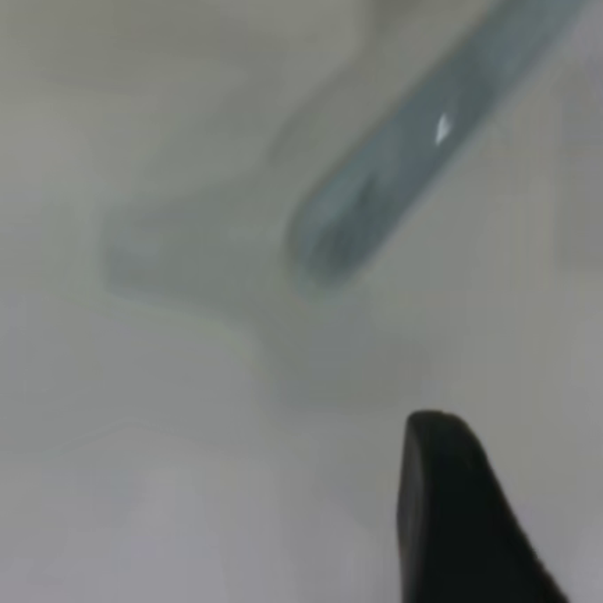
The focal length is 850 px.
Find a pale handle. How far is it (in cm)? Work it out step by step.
Location: (429, 130)
Edge pixels: (415, 84), (468, 136)
Span in pixels = sqrt((468 - 415)**2 + (136 - 84)**2) = 74 px
Physical span ~ 1.5 cm
Depth = focal length * physical span / span in pixels = 850 * 1.5 / 74 = 17.2 cm
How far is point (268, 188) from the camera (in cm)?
18.4
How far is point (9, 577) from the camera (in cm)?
24.6
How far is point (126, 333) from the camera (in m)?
0.20
